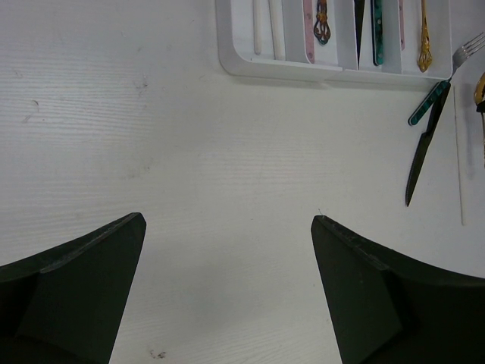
Q1. How far from the camera would you say the black knife at (427, 136) is in centimeters?
A1. about 45.2cm

Q2. The black knife at (427, 136) sits on which side of the fingers, left or right?
A2. right

Q3. Does the white tray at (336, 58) lie on the left-hand or right-hand side of the gripper?
A3. right

